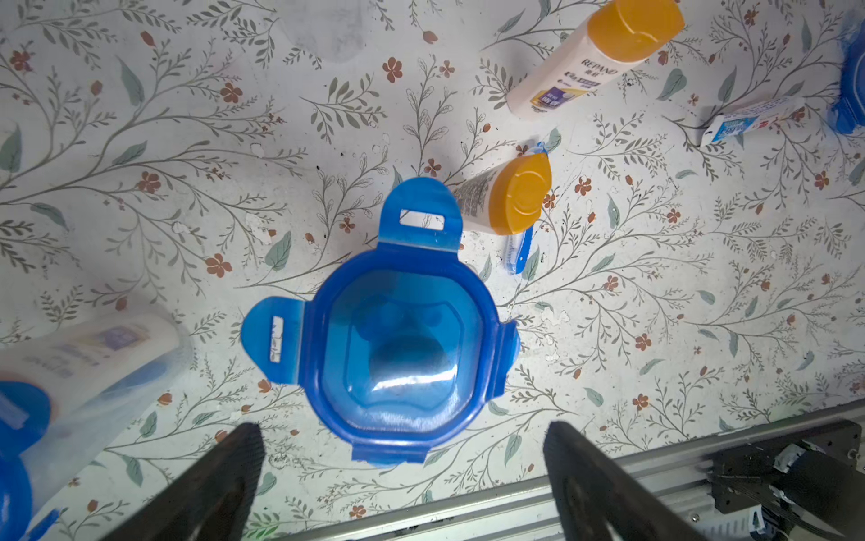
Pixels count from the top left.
The toothpaste tube at (748,122) has a depth from the camera of 288 millimetres.
The blue lid at (398,346) lies at roughly 118 millimetres from the camera.
The lateral correction needed for the toothpaste tube at (748,122) is to the right.
